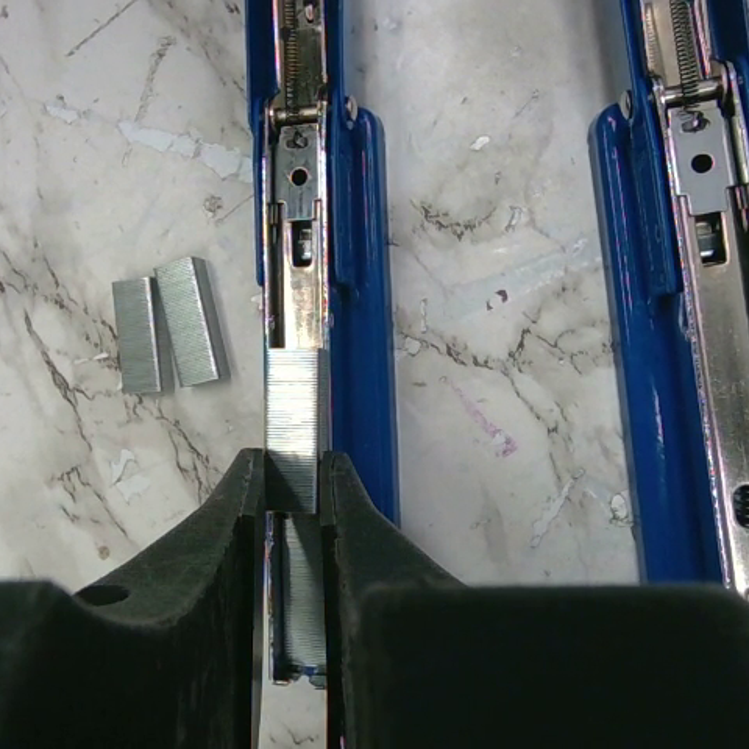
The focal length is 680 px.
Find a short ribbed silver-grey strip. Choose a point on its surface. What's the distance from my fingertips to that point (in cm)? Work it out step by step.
Where the fingertips would meet: pixel (301, 464), depth ~ 14.9 cm
Short ribbed silver-grey strip: pixel (181, 276), depth ~ 18.9 cm
Ahead = object depth - fingertip depth = 18.9 - 14.9 = 4.0 cm
Right of the fingertips ~ -3.5 cm
Down from the fingertips ~ -4.7 cm
Distance = sqrt(ahead**2 + right**2 + down**2) = sqrt(4.0**2 + (-3.5)**2 + (-4.7)**2) = 7.1 cm
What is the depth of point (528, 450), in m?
0.174
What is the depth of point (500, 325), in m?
0.174
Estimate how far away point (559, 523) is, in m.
0.173
